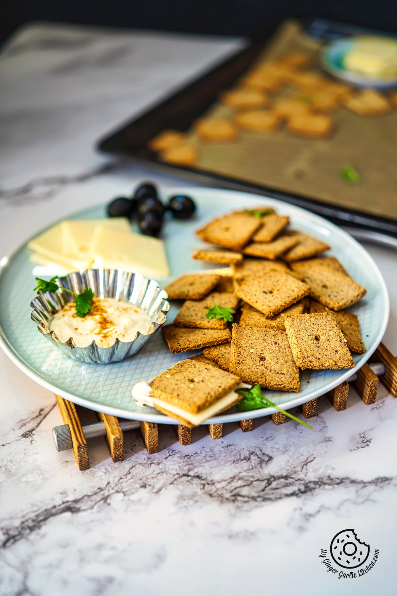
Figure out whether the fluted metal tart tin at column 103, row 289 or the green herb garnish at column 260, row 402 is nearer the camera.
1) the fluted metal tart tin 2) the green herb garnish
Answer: 2
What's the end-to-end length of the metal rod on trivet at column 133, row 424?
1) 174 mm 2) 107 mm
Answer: 1
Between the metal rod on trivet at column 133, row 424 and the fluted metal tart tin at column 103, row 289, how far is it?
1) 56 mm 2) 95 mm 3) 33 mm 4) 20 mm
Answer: 2
